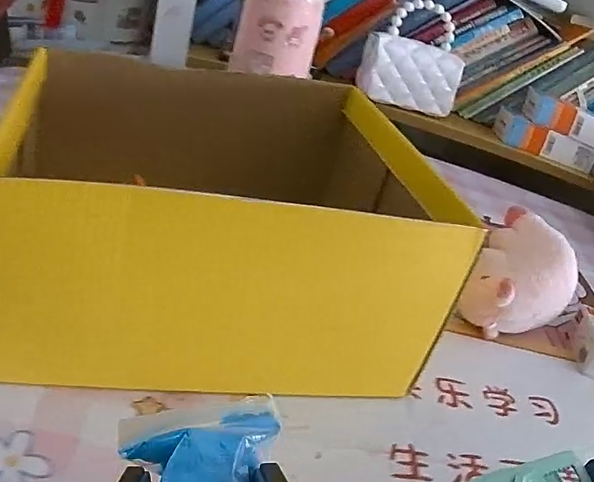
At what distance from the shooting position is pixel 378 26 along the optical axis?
2.437 ft

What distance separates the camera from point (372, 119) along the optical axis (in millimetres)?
429

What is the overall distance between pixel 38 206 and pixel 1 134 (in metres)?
0.05

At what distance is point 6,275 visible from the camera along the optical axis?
0.25m

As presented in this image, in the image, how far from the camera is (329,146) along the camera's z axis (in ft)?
1.59

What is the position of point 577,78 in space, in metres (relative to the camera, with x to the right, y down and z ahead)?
(0.402, -0.240, 0.789)

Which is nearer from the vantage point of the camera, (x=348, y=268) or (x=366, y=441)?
(x=348, y=268)

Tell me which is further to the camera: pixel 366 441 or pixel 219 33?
pixel 219 33

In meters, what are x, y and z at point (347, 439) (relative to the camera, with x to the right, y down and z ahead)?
(0.029, 0.105, 0.315)

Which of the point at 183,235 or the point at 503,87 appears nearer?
the point at 183,235

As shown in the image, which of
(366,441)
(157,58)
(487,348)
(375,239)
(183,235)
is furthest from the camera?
(157,58)

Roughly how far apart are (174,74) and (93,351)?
22.8 cm

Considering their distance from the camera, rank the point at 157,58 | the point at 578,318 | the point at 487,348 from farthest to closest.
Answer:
the point at 157,58 → the point at 578,318 → the point at 487,348

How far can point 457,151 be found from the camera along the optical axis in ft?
2.60

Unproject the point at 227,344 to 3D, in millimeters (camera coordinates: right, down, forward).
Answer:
(-34, 51, 298)

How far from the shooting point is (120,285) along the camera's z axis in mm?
264

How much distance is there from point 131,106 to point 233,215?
0.708 feet

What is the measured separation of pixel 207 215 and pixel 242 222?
0.052 ft

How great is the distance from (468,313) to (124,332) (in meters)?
0.26

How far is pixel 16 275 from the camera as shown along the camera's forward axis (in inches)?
9.77

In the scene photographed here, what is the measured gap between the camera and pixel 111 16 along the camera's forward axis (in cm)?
82.4

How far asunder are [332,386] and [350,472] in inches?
2.10

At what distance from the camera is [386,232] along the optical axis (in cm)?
28.3
